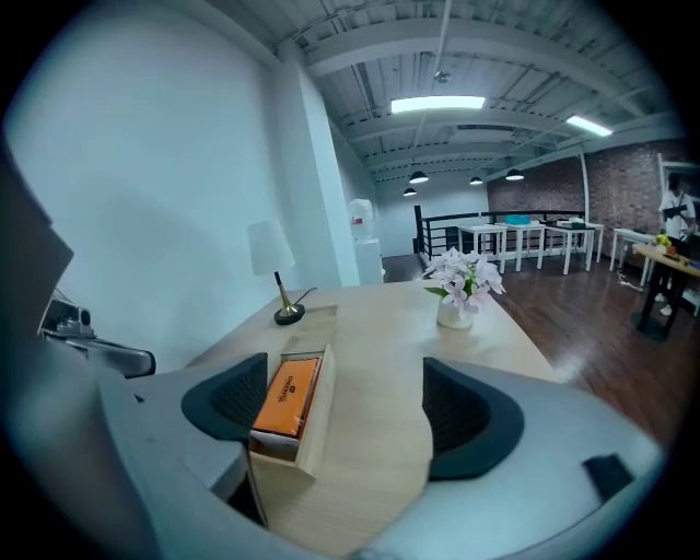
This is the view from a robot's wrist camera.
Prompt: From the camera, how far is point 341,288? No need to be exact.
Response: 85cm or so.

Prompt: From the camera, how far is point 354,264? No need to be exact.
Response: 157cm or so.

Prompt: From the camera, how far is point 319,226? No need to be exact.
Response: 108cm or so.

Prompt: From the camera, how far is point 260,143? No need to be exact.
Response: 76cm or so.

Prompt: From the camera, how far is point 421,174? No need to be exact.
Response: 319cm or so.

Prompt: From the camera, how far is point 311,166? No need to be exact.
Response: 95cm or so.

